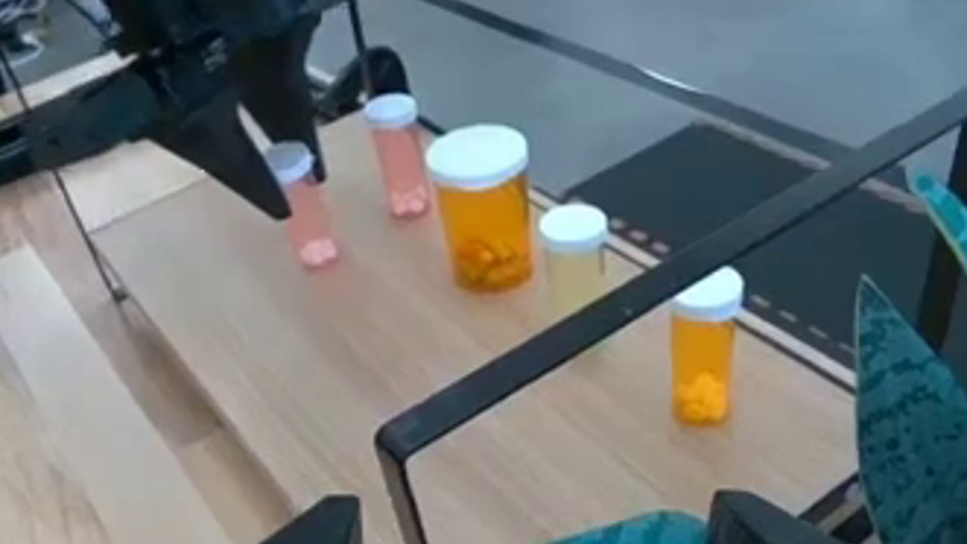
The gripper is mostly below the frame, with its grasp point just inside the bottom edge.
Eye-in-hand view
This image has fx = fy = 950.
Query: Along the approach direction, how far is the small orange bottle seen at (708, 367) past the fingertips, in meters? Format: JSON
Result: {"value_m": 0.237}
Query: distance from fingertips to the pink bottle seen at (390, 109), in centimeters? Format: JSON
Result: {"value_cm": 40.4}
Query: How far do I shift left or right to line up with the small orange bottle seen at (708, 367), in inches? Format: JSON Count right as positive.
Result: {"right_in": 3.4}
